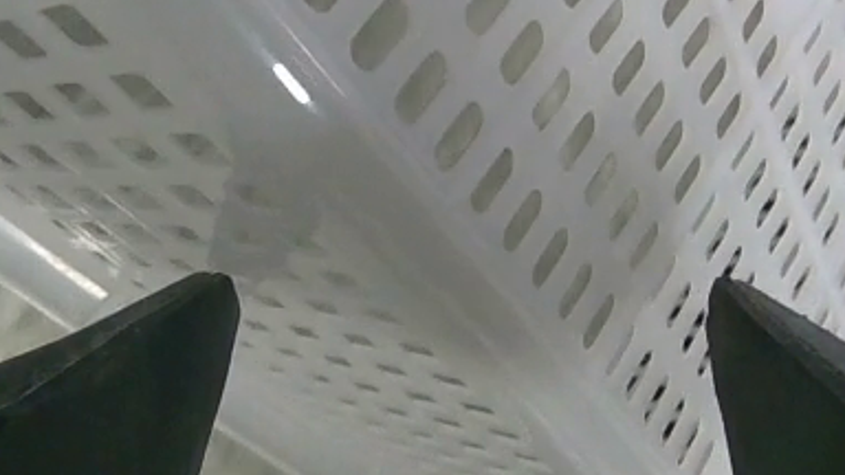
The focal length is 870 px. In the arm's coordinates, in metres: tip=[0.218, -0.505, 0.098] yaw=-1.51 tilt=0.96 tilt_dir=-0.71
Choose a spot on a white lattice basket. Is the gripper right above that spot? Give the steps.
White lattice basket: pixel (483, 3)
Spot straight below the gripper: (508, 299)
Gap right in the picture ≈ -0.014 m
Gap up in the picture ≈ 0.051 m
Picture right, in the arm's axes = (cos(yaw), sin(yaw)) = (cos(-1.51), sin(-1.51)) = (0.061, -0.998)
Picture up, in the arm's axes = (-sin(yaw), cos(yaw)) = (0.998, 0.061)
Move = gap right × picture right + gap up × picture up = -0.014 × (0.061, -0.998) + 0.051 × (0.998, 0.061) = (0.050, 0.017) m
Target = tip + move = (0.218, -0.505) + (0.050, 0.017) = (0.268, -0.488) m
Distance to move = √(0.050² + 0.017²) = 0.053 m
Lined up (within 0.02 m)? 0.053 ≥ 0.02, so no
